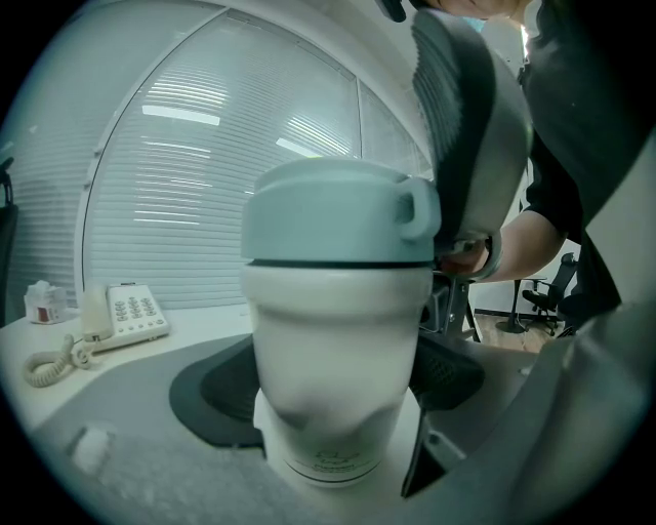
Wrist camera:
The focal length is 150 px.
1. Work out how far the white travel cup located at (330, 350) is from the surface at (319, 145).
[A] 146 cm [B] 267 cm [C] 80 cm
C
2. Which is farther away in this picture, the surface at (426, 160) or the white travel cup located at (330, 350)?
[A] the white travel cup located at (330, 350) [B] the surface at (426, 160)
B
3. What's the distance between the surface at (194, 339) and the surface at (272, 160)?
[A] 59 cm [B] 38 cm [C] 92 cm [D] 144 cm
A
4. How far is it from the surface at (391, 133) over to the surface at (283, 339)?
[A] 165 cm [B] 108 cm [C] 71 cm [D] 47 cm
A
